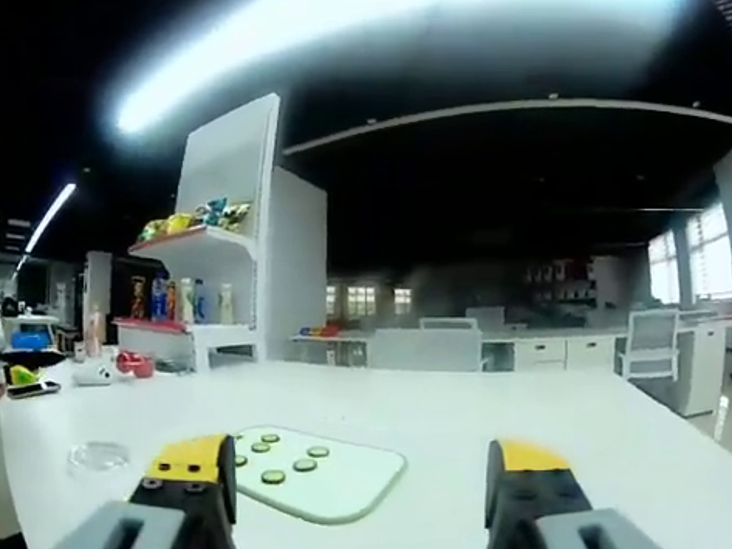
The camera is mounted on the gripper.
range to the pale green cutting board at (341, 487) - 0.33 m.
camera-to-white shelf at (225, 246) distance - 1.25 m.
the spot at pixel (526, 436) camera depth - 0.45 m.
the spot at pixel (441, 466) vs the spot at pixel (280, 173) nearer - The spot at pixel (441, 466).
